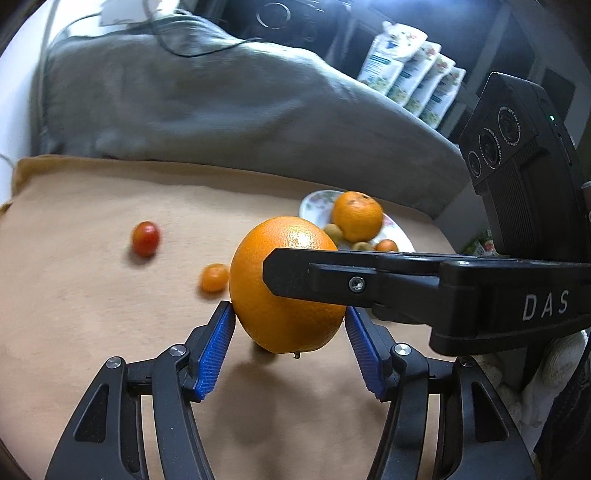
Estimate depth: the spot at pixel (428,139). 0.333m.
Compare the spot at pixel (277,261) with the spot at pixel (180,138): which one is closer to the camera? The spot at pixel (277,261).
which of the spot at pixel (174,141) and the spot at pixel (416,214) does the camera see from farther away The spot at pixel (416,214).
